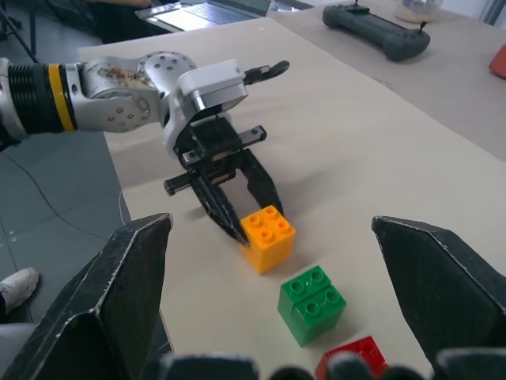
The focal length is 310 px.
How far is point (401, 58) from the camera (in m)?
0.53
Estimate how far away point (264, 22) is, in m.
0.66
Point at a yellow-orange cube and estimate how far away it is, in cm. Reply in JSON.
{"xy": [267, 235], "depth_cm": 23.2}
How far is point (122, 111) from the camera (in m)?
0.28
